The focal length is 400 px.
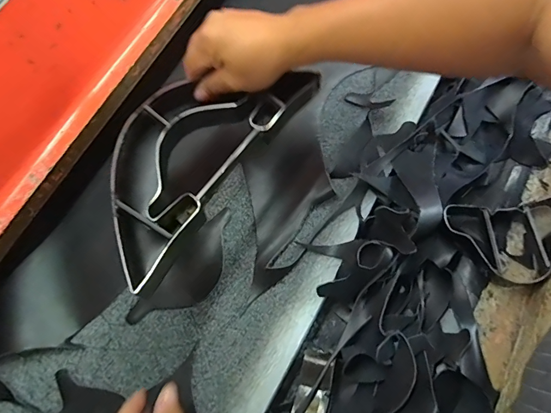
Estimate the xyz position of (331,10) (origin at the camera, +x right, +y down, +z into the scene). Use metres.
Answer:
(0.048, -0.165, 0.328)

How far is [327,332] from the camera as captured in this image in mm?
444

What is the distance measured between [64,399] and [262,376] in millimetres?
203

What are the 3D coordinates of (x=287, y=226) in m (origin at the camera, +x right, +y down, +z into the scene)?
(0.015, 0.022, 0.455)

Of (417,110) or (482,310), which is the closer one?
(482,310)

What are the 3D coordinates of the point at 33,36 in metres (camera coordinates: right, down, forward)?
(-0.224, -0.159, 0.384)

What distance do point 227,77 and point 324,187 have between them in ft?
0.544

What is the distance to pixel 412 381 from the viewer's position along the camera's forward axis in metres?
0.380

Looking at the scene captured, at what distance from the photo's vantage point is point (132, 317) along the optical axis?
0.447 meters

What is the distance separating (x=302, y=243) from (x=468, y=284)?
0.186m

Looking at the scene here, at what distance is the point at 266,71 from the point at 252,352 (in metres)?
0.278

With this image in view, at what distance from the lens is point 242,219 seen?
1.521 ft

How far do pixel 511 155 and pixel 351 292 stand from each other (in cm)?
25.5

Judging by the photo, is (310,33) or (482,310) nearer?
(310,33)

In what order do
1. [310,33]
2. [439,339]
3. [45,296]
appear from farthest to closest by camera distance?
[45,296] → [439,339] → [310,33]

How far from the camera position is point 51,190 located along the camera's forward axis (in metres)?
0.449

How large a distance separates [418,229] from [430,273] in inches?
2.13

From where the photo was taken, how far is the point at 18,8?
14.18 inches

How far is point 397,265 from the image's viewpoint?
1.388ft

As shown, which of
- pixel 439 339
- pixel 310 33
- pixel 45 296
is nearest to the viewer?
pixel 310 33

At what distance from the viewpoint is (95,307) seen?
17.96 inches

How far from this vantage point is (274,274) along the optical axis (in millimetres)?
438
